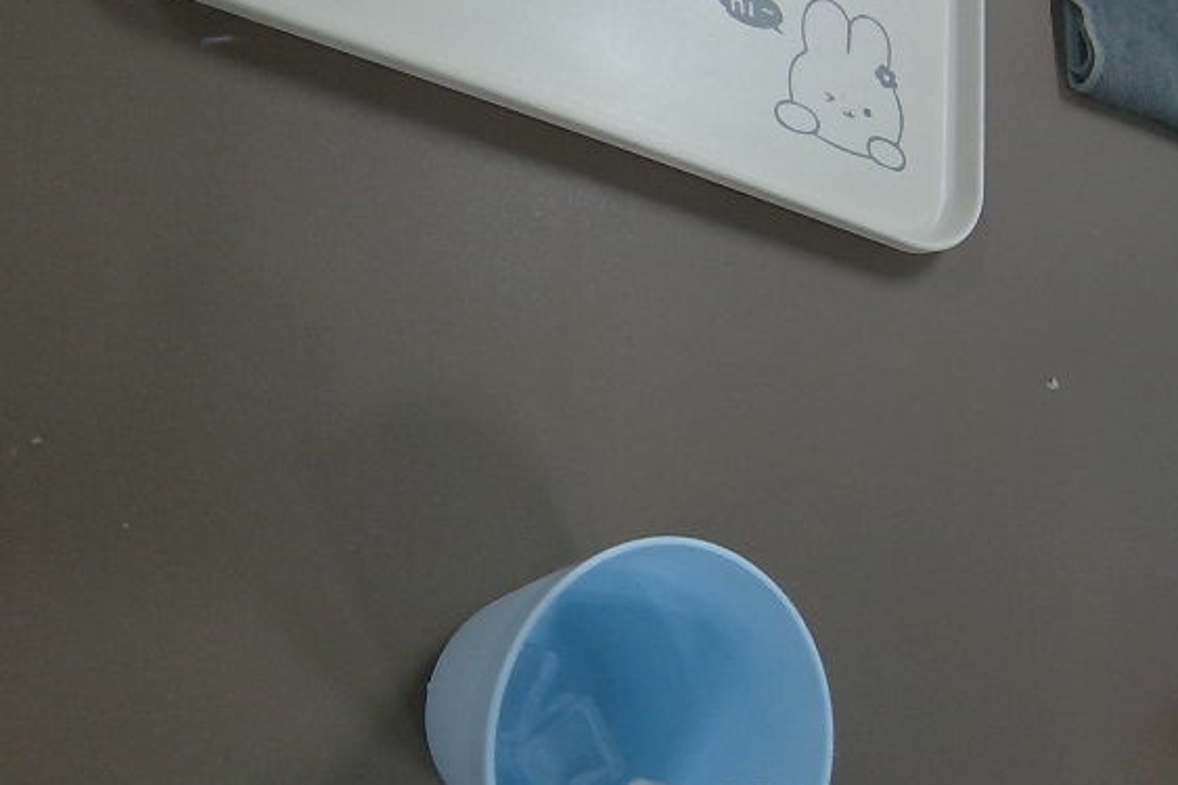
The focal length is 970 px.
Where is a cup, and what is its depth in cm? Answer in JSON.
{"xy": [653, 662], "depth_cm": 24.9}
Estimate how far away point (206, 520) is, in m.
0.235
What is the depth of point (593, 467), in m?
0.285
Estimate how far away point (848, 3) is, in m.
0.379
